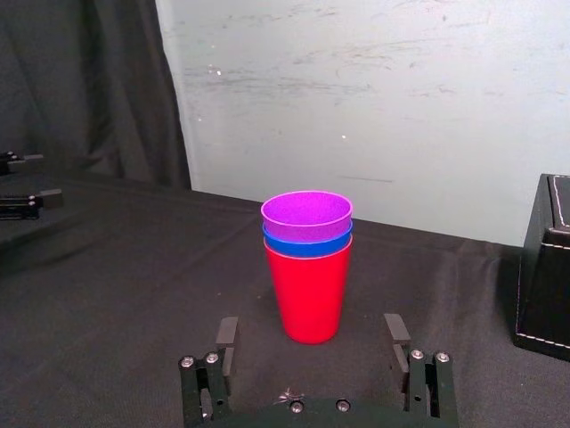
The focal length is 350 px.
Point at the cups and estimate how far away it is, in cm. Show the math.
Position in the image: (311, 339)
Edge pixels: (306, 191), (312, 344)
Span in the image = sqrt((312 - 306)**2 + (344 - 191)**2) = 153 px
Physical span ~ 11.6 cm
Distance = focal length * physical span / span in the image = 350 * 11.6 / 153 = 26.5 cm
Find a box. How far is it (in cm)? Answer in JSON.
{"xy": [545, 268], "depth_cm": 22.2}
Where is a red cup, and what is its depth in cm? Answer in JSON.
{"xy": [311, 289], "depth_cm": 23.8}
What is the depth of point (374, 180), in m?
0.741
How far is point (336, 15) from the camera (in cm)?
65.5
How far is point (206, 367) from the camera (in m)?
0.149
